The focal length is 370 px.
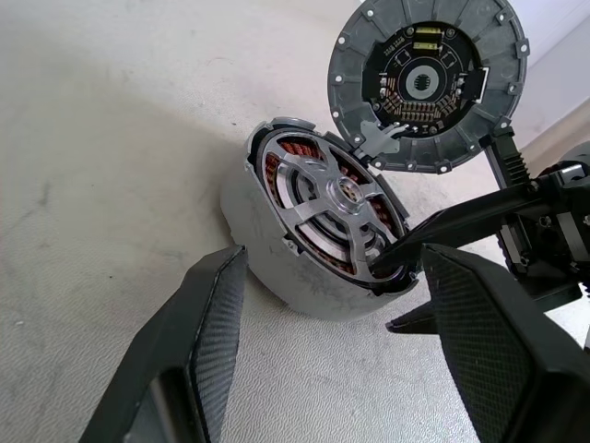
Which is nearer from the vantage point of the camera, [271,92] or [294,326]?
[294,326]

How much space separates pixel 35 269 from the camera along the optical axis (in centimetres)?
10.0

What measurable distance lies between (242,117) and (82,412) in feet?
0.530

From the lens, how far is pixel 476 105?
0.556 feet

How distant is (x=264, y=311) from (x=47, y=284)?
0.233 ft

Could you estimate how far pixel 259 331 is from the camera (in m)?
0.131

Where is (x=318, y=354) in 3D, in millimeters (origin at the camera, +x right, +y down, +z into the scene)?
(9, 51, 140)

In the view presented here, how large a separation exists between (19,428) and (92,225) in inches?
2.32

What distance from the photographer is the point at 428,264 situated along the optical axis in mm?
110

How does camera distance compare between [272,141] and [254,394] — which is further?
[272,141]

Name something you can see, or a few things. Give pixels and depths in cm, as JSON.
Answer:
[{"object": "lid", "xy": [430, 82], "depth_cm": 17.1}, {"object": "motor housing", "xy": [277, 267], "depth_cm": 13.5}]

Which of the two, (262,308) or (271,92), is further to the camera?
(271,92)

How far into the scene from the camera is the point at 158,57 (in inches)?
7.58

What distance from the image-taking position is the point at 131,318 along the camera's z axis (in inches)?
4.20

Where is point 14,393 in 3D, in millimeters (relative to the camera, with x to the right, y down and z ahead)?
(-65, 39, 82)

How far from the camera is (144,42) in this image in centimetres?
19.4

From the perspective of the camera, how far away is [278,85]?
0.258 metres
